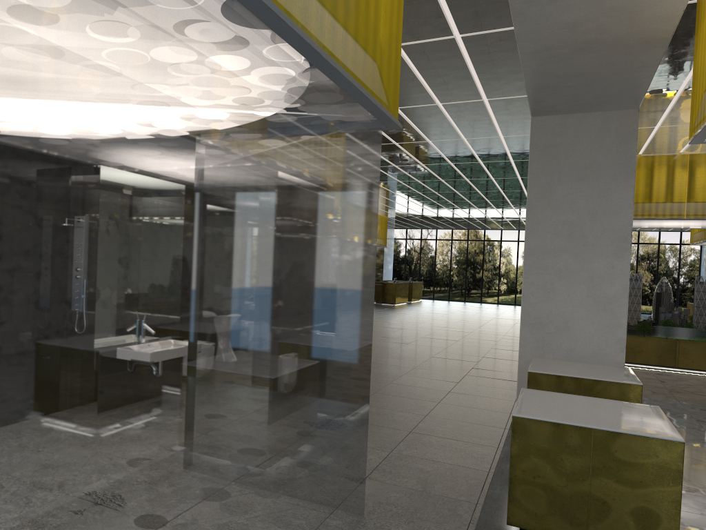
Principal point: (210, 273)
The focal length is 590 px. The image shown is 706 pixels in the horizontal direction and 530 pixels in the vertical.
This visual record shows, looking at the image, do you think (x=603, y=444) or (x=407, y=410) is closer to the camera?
(x=603, y=444)

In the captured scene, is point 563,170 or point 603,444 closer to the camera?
point 603,444

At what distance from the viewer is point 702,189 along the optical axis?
1566cm

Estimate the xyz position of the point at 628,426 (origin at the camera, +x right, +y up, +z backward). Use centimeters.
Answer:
(374, -137, -527)

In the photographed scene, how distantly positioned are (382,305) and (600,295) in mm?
29166

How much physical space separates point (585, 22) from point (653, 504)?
5.12m

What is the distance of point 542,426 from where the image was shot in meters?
5.42

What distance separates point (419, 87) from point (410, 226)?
38.3m

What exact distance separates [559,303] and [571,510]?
20.6ft

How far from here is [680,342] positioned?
53.1 feet

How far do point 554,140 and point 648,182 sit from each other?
26.8 ft

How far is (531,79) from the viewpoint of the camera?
870 centimetres

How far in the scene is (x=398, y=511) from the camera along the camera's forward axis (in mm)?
6003

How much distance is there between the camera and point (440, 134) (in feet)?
48.8

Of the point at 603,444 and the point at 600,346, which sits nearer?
the point at 603,444

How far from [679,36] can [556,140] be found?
100 inches

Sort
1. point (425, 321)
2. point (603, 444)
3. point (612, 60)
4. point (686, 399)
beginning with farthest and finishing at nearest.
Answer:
point (425, 321) > point (686, 399) > point (612, 60) > point (603, 444)

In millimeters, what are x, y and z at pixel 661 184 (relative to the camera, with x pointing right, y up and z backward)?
(12367, 2444, -16106)

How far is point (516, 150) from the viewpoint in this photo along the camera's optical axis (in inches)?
641

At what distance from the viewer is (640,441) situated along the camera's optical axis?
199 inches

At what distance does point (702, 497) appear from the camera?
6.78 metres

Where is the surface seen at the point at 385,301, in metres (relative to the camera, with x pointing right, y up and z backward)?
(11.96, -1.86, -40.22)

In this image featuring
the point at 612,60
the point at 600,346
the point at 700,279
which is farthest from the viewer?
the point at 700,279
